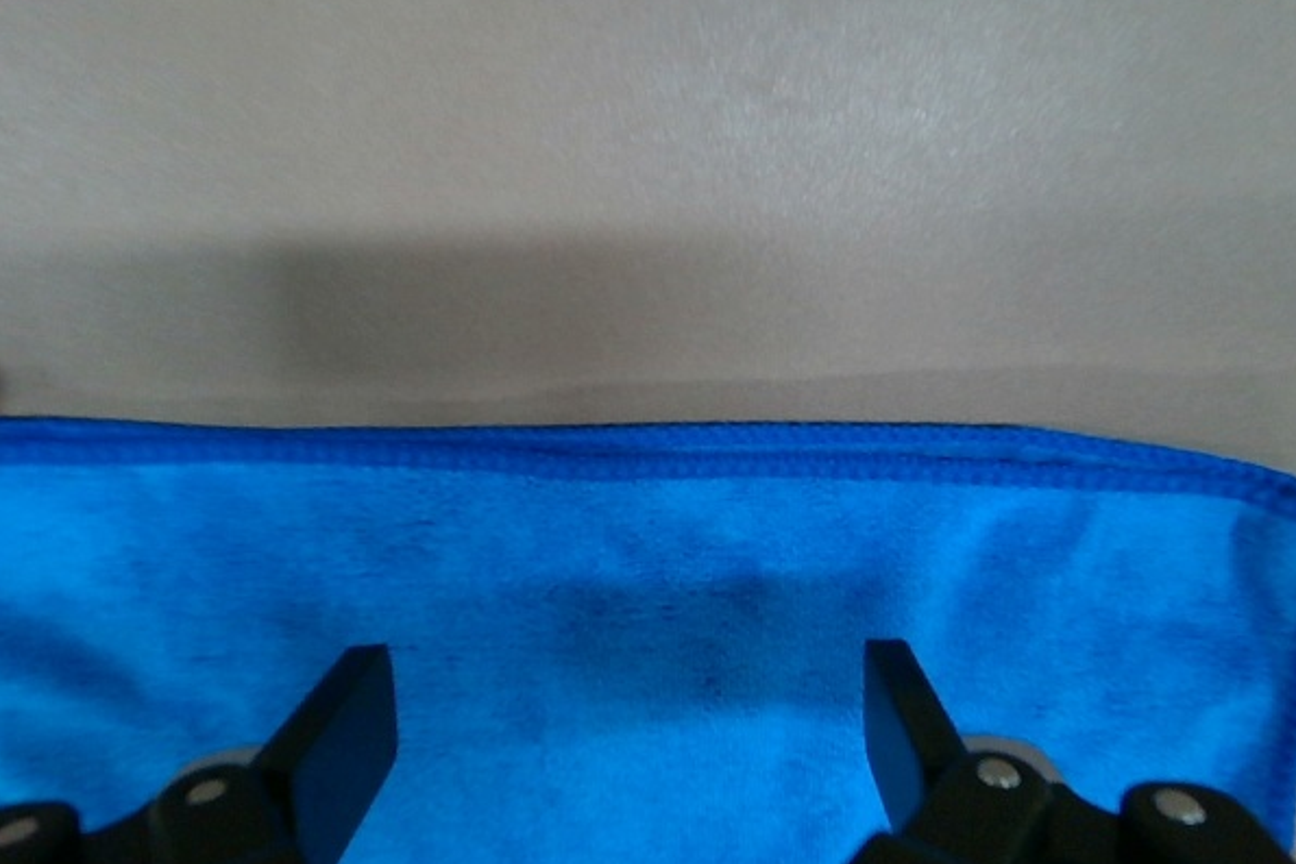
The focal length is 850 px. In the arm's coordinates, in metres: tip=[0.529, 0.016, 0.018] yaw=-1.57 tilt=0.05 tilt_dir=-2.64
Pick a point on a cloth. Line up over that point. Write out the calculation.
Cloth: pixel (628, 614)
Going straight down, the gripper lands at: (632, 617)
Offset right in the image ≈ 0.000 m
Offset up in the image ≈ 0.001 m
Image right, in the arm's axes = (cos(yaw), sin(yaw)) = (cos(-1.57), sin(-1.57)) = (0.001, -1.000)
Image up, in the arm's axes = (-sin(yaw), cos(yaw)) = (1.000, 0.001)
Move = offset right × image right + offset up × image up = 0.000 × (0.001, -1.000) + 0.001 × (1.000, 0.001) = (0.001, 0.000) m
Goal = tip + move = (0.529, 0.016) + (0.001, 0.000) = (0.530, 0.016) m
Distance to move = √(0.001² + 0.000²) = 0.001 m
Lined up before the move (within 0.02 m)? 0.001 < 0.02, so yes
